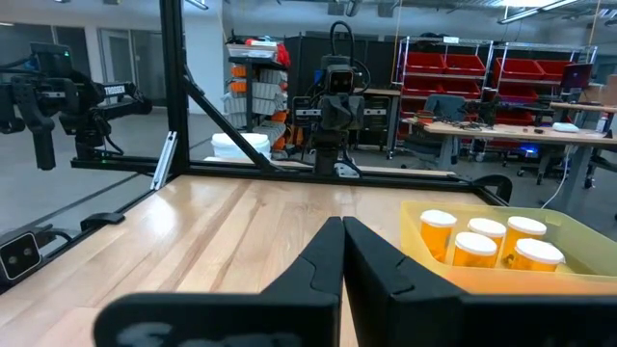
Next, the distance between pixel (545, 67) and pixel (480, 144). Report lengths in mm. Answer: 1360 millimetres
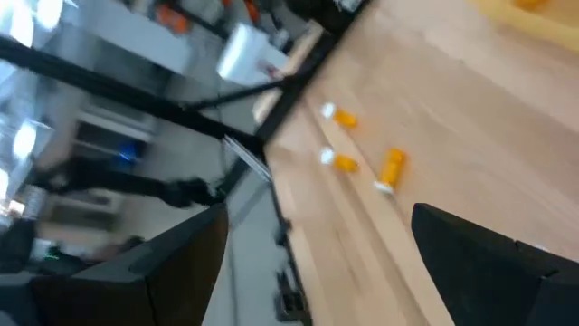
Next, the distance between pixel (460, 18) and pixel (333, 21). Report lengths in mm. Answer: 276 millimetres
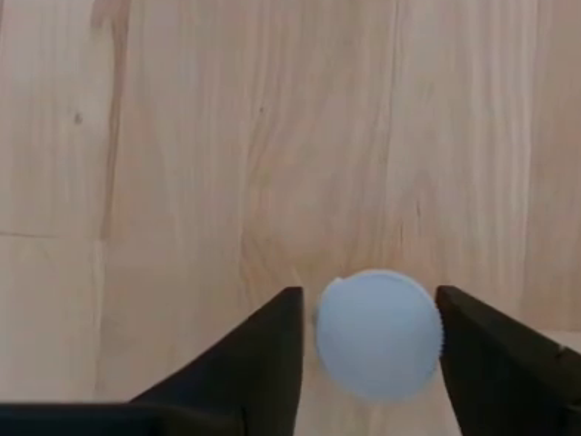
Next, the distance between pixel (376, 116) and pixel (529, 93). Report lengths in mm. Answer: 51 millimetres
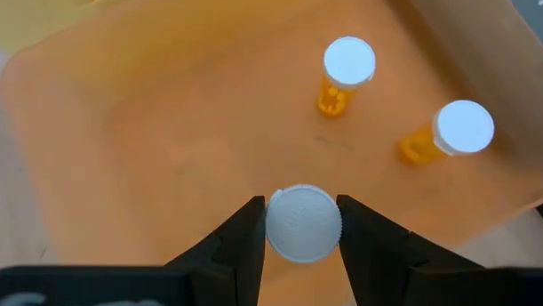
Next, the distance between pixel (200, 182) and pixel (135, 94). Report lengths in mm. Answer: 85 millimetres
